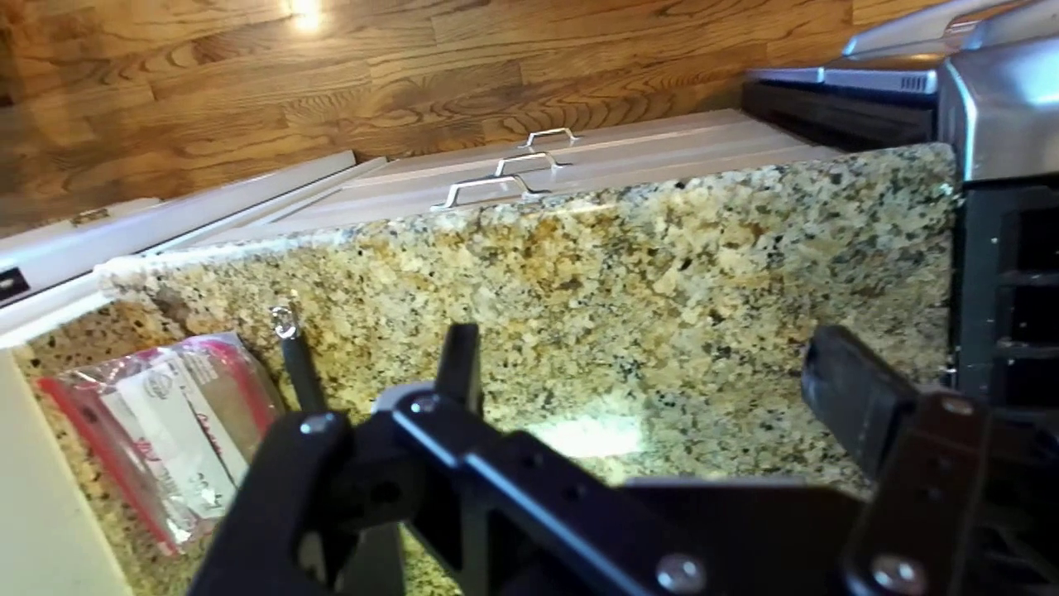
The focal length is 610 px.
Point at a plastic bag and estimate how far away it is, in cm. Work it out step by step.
Position in the image: (170, 430)
Opposite edges: (107, 471), (256, 360)
Span in pixels = √((256 − 107)² + (471 − 360)²) = 186 px
Real span ≈ 16.4 cm
Depth = focal length × real span ÷ span in pixels = 610 × 16.4 ÷ 186 = 53.8 cm
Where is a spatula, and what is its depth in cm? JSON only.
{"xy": [302, 372], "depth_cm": 58.6}
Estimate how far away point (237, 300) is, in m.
0.583
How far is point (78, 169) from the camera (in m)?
1.652
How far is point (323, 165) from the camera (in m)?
1.360
